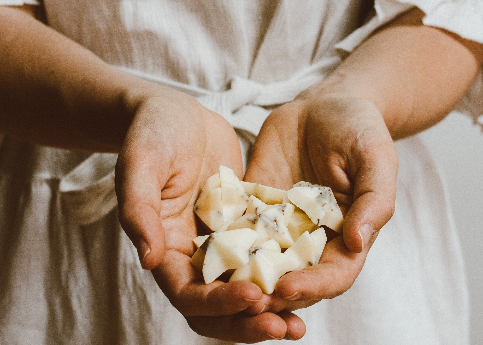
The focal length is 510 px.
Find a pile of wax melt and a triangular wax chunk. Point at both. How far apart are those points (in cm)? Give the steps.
Pile of wax melt: at (261, 229), depth ≈ 32.9 cm
Triangular wax chunk: at (223, 252), depth ≈ 29.4 cm
Difference across the image ≈ 2.4 cm
Depth difference = 32.9 − 29.4 = 3.5 cm
Total distance = √(difference across the image² + depth difference²) = √(2.4² + 3.5²) = 4.2 cm
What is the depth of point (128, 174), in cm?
27.8
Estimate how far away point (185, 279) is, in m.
0.280
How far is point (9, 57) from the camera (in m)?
0.383
